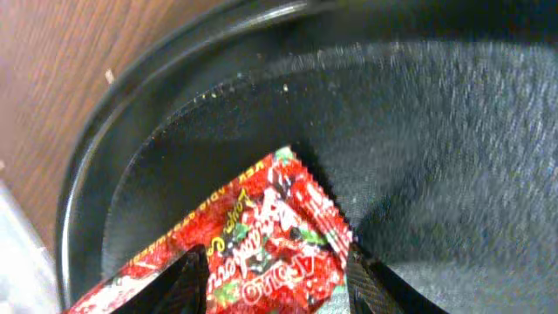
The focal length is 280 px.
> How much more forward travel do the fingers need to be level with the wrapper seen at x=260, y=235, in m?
0.006 m from the fingertips.
